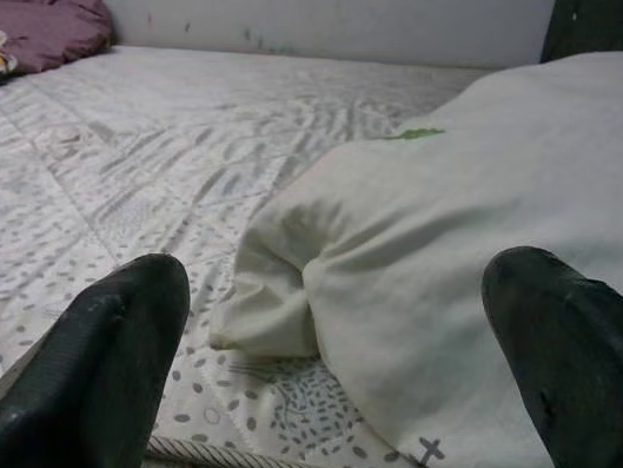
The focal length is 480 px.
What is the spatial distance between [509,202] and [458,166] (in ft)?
0.129

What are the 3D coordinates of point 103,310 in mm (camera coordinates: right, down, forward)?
(-30, 11, 69)

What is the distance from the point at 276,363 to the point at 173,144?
47.0cm

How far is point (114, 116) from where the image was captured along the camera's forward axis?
798 millimetres

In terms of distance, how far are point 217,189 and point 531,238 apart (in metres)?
0.397

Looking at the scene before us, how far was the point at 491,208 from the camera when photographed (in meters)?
0.243

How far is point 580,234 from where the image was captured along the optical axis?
0.220 meters

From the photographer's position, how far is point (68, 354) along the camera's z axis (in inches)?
2.41

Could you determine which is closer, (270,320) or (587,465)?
(587,465)

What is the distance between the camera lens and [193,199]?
1.734 ft

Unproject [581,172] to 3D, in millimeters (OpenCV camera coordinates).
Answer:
(135, -31, 243)

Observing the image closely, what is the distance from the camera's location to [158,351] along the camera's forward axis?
0.084 meters

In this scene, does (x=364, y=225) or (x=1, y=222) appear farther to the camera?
(x=1, y=222)

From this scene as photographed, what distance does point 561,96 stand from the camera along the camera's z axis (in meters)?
0.318

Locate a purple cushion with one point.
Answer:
(22, 30)

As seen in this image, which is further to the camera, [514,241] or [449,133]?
[449,133]

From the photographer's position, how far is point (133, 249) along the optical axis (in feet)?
1.406

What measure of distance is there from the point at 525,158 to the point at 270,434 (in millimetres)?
206
